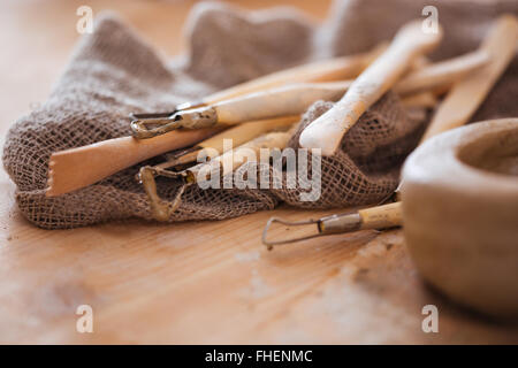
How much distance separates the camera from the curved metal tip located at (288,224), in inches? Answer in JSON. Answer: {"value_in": 12.3}
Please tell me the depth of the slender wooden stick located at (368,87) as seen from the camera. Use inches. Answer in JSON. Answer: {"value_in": 14.0}
